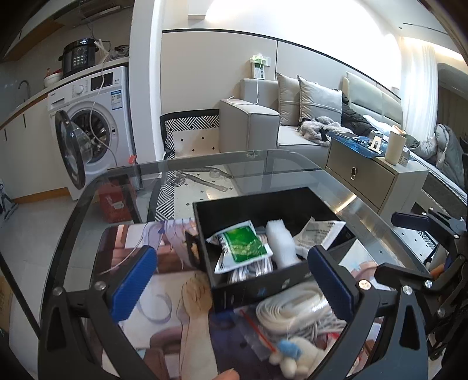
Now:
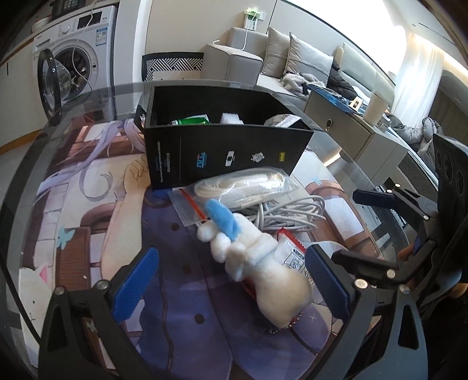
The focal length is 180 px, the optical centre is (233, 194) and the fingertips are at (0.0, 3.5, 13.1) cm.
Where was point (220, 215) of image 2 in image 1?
[289, 350]
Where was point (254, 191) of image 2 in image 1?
[311, 316]
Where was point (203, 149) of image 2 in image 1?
[264, 286]
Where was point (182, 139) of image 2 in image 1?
[246, 287]
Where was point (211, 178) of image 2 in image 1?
[270, 299]
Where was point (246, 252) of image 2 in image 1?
[308, 371]
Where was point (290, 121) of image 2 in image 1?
[336, 230]
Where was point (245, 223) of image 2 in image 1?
[306, 346]
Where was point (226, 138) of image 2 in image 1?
[284, 275]
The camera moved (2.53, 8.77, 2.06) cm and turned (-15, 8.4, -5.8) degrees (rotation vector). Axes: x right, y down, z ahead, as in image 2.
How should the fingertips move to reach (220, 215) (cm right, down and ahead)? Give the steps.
In image 1: (289, 350)
Lens distortion: too large to triangulate
Estimated depth: about 11.6 cm
Right of the camera = (x - centre x) * depth / focal length = (220 - 233) * 11.6 / 180 = -0.8 cm
Down from the camera = (y - centre y) * depth / focal length = (215 - 194) * 11.6 / 180 = 1.4 cm
From the fingertips = (right, down, depth) - fingertips = (-0.8, 1.4, 11.6) - (0.0, 3.5, 13.1) = (-0.8, -2.1, -1.5) cm
Between the fingers? no
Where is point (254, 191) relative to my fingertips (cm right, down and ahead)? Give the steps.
In image 1: (311, 316)
Lens distortion: too large to triangulate
Estimated depth: about 14.9 cm
Right of the camera = (x - centre x) * depth / focal length = (254 - 233) * 14.9 / 180 = 1.7 cm
Down from the camera = (y - centre y) * depth / focal length = (191 - 194) * 14.9 / 180 = -0.2 cm
From the fingertips = (right, down, depth) - fingertips = (1.7, -0.2, 14.9) - (0.0, 3.5, 13.1) = (1.7, -3.7, 1.8) cm
Between the fingers? no
